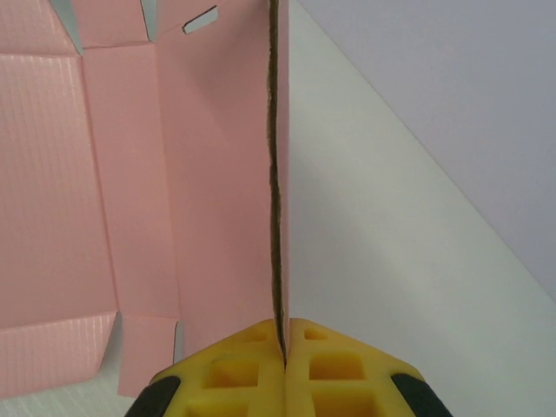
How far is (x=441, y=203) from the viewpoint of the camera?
0.451 meters

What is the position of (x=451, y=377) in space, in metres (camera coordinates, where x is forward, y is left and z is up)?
(0.327, -0.167, -0.165)

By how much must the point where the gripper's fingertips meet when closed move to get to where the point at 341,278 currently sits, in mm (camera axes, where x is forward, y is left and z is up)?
(227, -58, -31)

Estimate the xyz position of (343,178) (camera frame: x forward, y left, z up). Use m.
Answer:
(0.385, -0.072, 0.033)

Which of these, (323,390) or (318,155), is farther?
(318,155)

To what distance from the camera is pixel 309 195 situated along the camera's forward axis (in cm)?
34.9

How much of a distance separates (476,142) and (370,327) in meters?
0.284

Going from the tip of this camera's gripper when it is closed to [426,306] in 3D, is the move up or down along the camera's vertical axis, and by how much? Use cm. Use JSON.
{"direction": "down", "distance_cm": 6.8}

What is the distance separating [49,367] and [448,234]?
42.5cm

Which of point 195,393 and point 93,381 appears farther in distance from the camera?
point 93,381

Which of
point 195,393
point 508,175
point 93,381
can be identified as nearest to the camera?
point 195,393

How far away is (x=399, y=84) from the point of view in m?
0.463

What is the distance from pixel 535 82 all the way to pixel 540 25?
2.20 inches

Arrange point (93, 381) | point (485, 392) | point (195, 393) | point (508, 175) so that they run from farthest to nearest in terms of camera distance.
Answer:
point (508, 175)
point (485, 392)
point (93, 381)
point (195, 393)

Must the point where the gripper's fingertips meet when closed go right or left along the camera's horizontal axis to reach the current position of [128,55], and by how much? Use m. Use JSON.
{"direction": "left", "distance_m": 0.059}

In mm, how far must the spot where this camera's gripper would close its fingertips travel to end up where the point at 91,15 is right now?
131

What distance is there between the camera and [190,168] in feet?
0.422

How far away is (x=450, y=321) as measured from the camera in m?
0.361

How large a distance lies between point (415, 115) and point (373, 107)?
5.9 centimetres

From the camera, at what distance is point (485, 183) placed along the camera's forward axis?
0.445 metres

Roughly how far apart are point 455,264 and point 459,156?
14.8 centimetres

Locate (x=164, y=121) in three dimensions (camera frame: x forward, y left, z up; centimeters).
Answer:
(13.3, 4.5, 3.4)

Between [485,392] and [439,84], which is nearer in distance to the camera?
[485,392]

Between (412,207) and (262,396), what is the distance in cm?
39.9

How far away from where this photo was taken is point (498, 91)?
39.1 centimetres

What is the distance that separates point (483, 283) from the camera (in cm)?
41.5

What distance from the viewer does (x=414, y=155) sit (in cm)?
47.2
